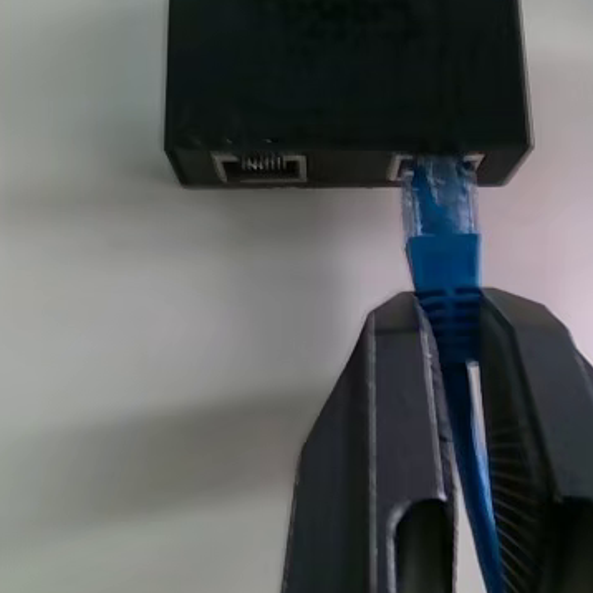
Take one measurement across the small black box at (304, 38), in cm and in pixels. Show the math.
Physical size ~ 5.4 cm
Endpoints: (169, 38), (520, 38)
Apparent size = 520 - 169 = 351 px
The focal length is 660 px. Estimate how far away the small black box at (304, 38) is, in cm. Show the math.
Distance = focal length * physical size / apparent size = 660 * 5.4 / 351 = 10.2 cm
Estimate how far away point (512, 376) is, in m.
0.072
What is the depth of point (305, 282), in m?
0.114
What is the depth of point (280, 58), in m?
0.098
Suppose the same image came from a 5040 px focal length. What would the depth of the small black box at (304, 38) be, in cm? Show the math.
Distance = focal length * physical size / apparent size = 5040 * 5.4 / 351 = 77.5 cm
